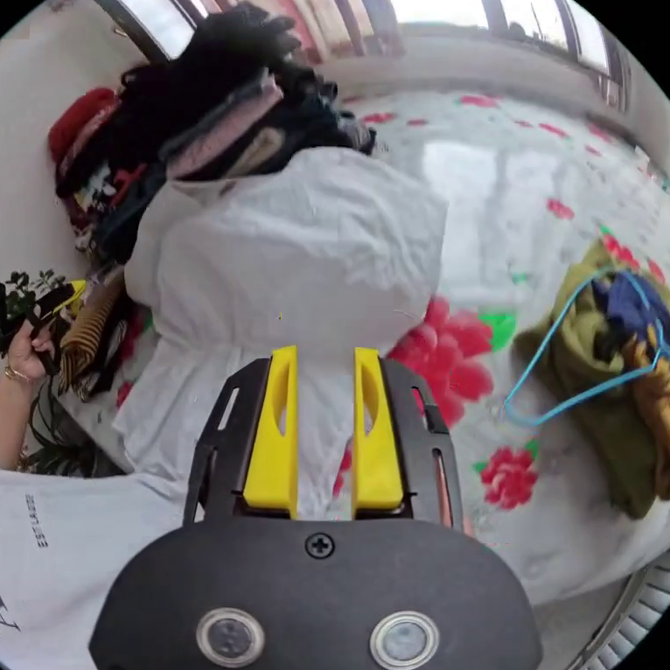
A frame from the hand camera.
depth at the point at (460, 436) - 10.3 in.
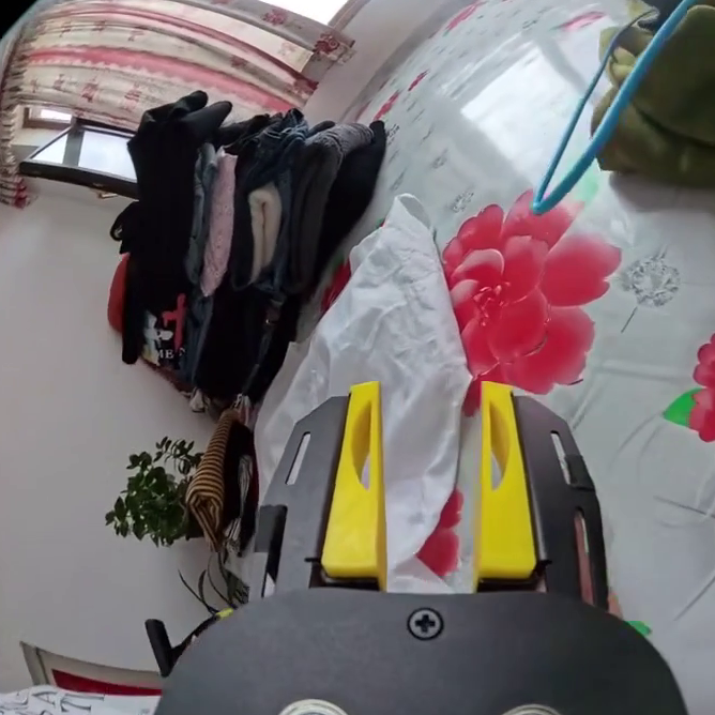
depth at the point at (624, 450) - 4.0 in.
